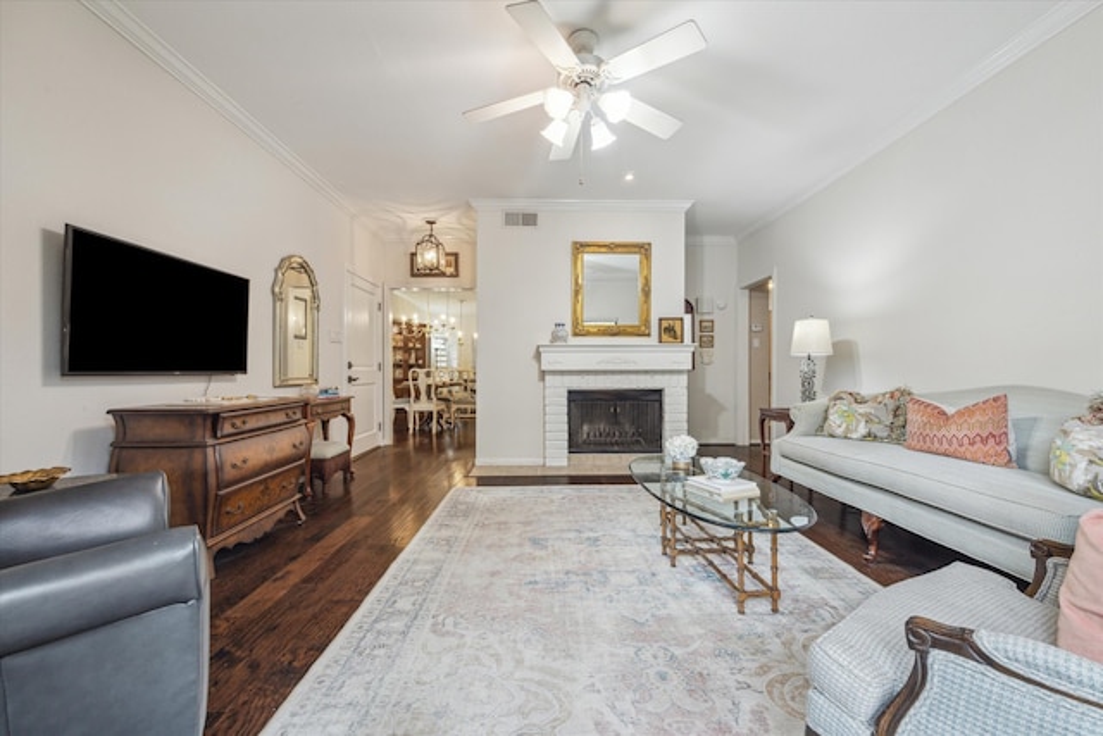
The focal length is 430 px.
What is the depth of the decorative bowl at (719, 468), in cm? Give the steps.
Edges: (699, 462), (745, 465)
Real size ≈ 21.8 cm
Size in pixels = √((745 − 699)² + (465 − 462)²) = 46 px
Distance = focal length × real size / size in pixels = 430 × 21.8 / 46 = 203.8 cm
